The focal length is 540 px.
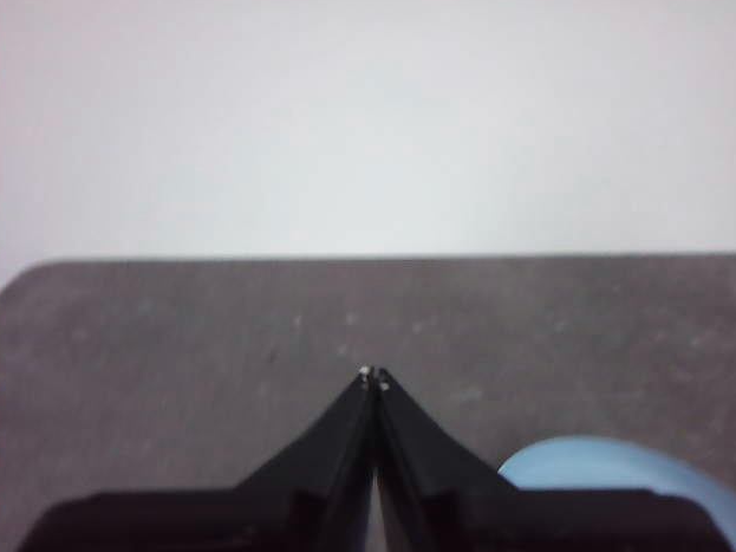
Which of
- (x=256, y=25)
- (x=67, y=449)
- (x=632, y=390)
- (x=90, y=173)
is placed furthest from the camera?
(x=90, y=173)

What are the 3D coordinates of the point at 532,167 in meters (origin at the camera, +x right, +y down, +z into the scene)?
(0.243, -0.161, 0.794)

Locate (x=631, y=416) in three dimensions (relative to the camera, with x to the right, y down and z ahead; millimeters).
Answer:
(250, 134, 509)

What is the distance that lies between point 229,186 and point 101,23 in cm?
23.9

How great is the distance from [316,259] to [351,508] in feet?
2.364

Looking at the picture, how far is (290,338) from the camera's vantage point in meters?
0.602

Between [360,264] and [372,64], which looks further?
[360,264]

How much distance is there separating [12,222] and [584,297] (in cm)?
77.8

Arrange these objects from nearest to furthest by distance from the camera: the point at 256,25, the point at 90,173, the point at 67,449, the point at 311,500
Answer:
the point at 311,500
the point at 67,449
the point at 256,25
the point at 90,173

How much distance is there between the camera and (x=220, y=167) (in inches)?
28.94

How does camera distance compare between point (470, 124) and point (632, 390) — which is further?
point (470, 124)

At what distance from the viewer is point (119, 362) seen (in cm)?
54.6

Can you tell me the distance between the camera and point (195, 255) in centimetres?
78.1

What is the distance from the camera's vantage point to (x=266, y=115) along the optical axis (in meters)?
0.715

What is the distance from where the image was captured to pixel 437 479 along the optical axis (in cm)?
8.0

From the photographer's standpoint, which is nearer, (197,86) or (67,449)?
(67,449)

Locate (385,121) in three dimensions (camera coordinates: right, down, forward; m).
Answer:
(0.024, -0.213, 0.738)

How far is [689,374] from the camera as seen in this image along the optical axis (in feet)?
1.895

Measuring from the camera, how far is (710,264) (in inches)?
33.91

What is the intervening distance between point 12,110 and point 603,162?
0.804 metres

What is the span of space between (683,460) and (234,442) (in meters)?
0.383

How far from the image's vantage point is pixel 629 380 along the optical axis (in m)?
0.563

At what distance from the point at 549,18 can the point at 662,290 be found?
406 millimetres
